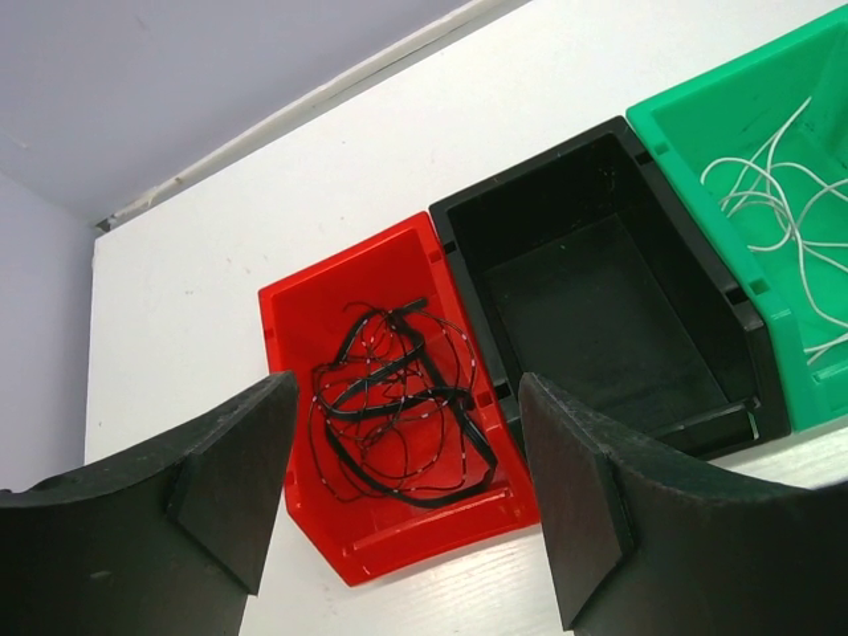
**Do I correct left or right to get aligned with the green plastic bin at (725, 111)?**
right

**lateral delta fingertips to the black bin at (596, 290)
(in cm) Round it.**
right 11 cm

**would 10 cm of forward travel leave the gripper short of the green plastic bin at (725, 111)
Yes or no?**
yes

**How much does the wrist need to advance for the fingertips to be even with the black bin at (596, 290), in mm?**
138 mm

